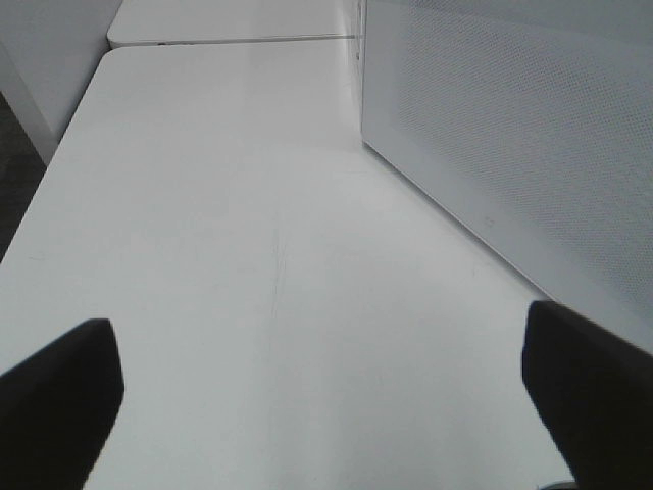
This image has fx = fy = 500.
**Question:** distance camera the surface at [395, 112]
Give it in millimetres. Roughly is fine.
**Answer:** Around 471 millimetres

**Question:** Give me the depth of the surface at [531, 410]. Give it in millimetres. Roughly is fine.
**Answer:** Around 364 millimetres

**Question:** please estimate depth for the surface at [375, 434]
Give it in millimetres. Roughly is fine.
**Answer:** Around 356 millimetres

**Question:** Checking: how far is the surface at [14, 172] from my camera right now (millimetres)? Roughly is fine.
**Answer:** Around 1513 millimetres

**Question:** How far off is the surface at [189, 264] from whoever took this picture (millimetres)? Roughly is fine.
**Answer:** Around 455 millimetres

